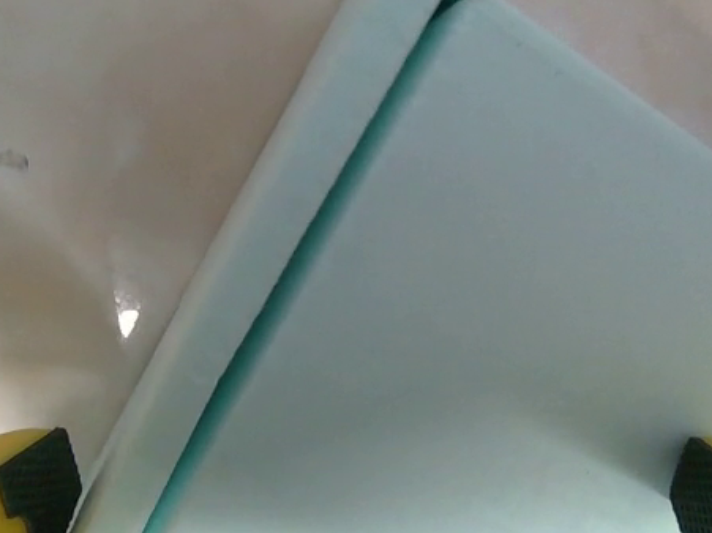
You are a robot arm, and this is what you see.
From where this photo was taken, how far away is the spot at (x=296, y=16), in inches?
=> Close to 3.8 inches.
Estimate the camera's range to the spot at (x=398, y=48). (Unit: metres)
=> It's roughly 0.076 metres from the lens.
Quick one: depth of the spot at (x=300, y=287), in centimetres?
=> About 8.0 centimetres.
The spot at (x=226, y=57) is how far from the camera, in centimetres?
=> Approximately 9.8 centimetres.
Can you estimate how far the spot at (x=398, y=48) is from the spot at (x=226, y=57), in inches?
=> approx 1.4 inches
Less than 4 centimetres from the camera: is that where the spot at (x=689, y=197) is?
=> no
